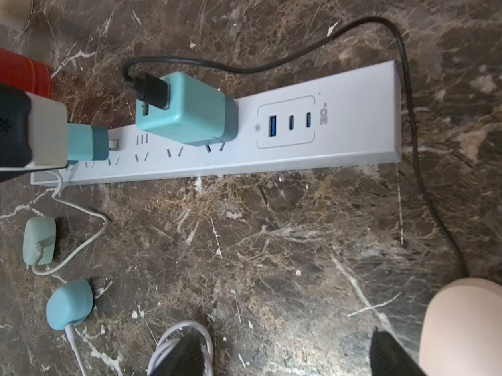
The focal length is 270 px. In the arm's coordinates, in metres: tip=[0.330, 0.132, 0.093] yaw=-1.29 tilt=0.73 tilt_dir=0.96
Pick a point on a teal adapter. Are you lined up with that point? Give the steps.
Teal adapter: pixel (197, 120)
Spot straight below the gripper: (352, 293)
Offset right in the picture ≈ -0.065 m
Offset up in the picture ≈ 0.092 m
Picture right, in the arm's axes = (cos(yaw), sin(yaw)) = (cos(-1.29), sin(-1.29)) = (0.277, -0.961)
Picture up, in the arm's axes = (-sin(yaw), cos(yaw)) = (0.961, 0.277)
Move = offset right · picture right + offset up · picture up = -0.065 · (0.277, -0.961) + 0.092 · (0.961, 0.277) = (0.070, 0.088) m
Target = tip + move = (0.330, 0.132) + (0.070, 0.088) = (0.400, 0.220) m
Distance to move = √(0.070² + 0.088²) = 0.112 m
Lined up (within 0.02 m)? 0.112 ≥ 0.02, so no
